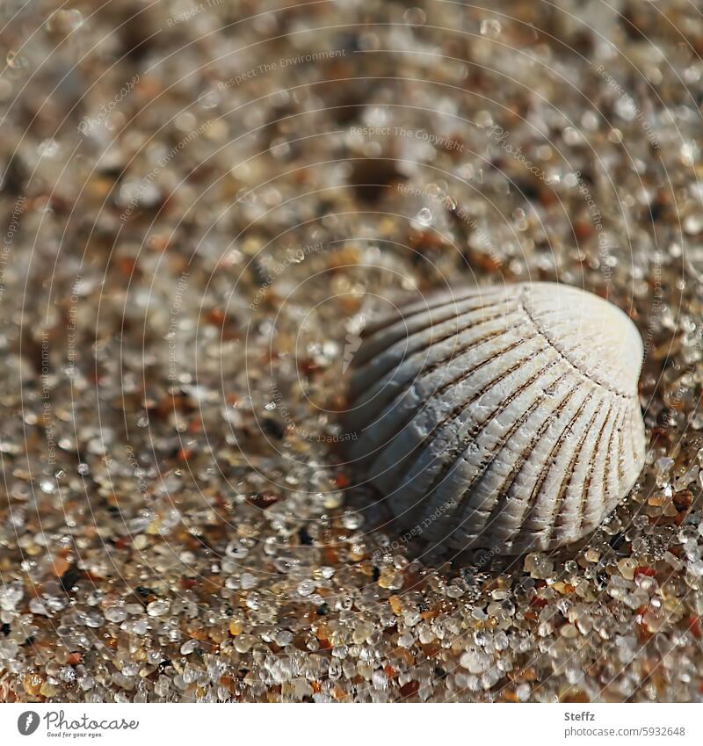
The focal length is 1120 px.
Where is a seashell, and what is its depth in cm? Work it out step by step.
Location: (501, 414)
Opposite edges: (348, 427), (638, 403)
Apparent size = sqrt((638 - 348)**2 + (427 - 403)**2) = 291 px
Real size ~ 1.7 cm
Distance = focal length * real size / apparent size = 1120 * 1.7 / 291 = 6.5 cm
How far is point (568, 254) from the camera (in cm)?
7.4
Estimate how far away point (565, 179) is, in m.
0.076
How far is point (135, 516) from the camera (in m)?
0.070
